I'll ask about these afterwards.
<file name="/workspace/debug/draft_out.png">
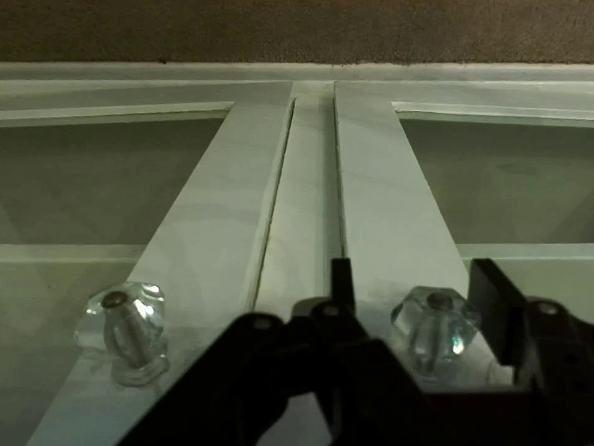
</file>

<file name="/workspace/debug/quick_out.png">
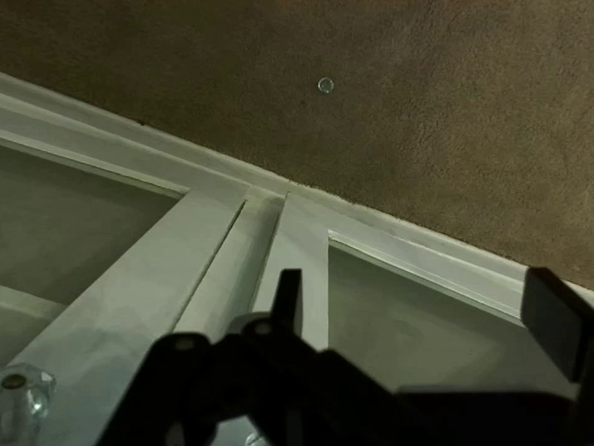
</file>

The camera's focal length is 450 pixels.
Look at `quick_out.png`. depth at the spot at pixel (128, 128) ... 66 centimeters
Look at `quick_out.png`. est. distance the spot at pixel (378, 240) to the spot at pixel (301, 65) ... 27 centimeters
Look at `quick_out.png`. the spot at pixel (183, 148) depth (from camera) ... 67 centimeters
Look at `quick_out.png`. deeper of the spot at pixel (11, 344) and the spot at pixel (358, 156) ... the spot at pixel (358, 156)
